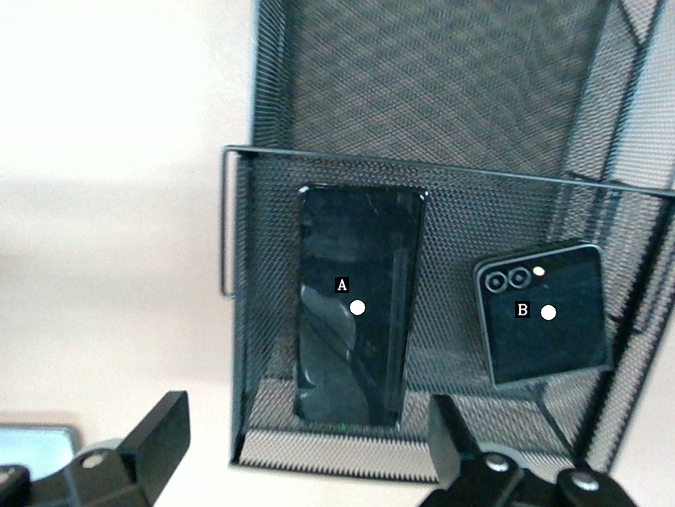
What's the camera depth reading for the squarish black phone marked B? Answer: Around 23.9 centimeters
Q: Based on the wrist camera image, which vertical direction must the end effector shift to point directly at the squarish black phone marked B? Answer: Up
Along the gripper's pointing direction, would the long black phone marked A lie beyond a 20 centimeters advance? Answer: Nope
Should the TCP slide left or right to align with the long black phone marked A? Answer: Right
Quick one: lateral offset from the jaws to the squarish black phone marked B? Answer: Right 13.4 centimeters
